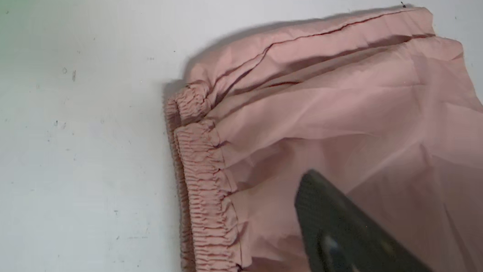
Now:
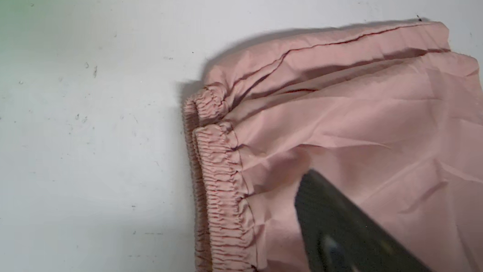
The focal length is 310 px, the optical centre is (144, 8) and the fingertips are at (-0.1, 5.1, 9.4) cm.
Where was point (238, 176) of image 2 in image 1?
[221, 174]
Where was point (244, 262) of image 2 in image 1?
[228, 261]
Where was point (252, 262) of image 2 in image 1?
[237, 261]
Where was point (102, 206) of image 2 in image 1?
[84, 213]
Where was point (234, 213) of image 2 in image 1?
[217, 212]
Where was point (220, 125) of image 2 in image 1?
[202, 123]
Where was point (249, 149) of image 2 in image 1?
[231, 145]
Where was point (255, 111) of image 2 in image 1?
[237, 107]
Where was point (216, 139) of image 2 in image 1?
[198, 137]
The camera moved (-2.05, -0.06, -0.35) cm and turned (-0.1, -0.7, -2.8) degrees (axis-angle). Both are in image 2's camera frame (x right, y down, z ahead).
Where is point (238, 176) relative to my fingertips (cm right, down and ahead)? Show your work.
Same point in image 1: (221, 174)
Lens distortion: small
With the camera's turn undone = (221, 174) rotated by (0.1, 0.7, 2.8) degrees = (217, 177)
Parallax in x = 217 − 238 = -21 px
Pixels from centre = 217 − 144 = 73 px
Depth = (focal length × move right − pixels from centre × move ahead) / parallax = (310 × (-2.05) − 73 × (-0.35)) / (-21) = (-635.5 − (-25.55)) / (-21) = -609.95 / (-21) = 29.0 cm
Right of the camera ≈ 8.8 cm
Down from the camera ≈ 14.7 cm
Offset = (right, down, depth) − fingertips = (8.8, 14.7, 29.0) − (-0.1, 5.1, 9.4) = (8.9, 9.6, 19.6) cm
Would the fingertips close on that exact spot? no
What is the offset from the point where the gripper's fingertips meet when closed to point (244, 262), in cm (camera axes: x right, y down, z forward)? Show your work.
Same point in image 1: (228, 261)
Lens distortion: small
With the camera's turn undone = (228, 261) rotated by (0.1, 0.7, 2.8) degrees = (219, 265)
Parallax in x = 219 − 244 = -25 px
Pixels from centre = 219 − 144 = 75 px
Depth = (focal length × move right − pixels from centre × move ahead) / parallax = (310 × (-2.05) − 75 × (-0.35)) / (-25) = (-635.5 − (-26.25)) / (-25) = -609.25 / (-25) = 24.4 cm
Right of the camera ≈ 7.9 cm
Down from the camera ≈ 18.7 cm
Offset = (right, down, depth) − fingertips = (7.9, 18.7, 24.4) − (-0.1, 5.1, 9.4) = (8.0, 13.6, 15.0) cm
Would the fingertips close on that exact spot? no
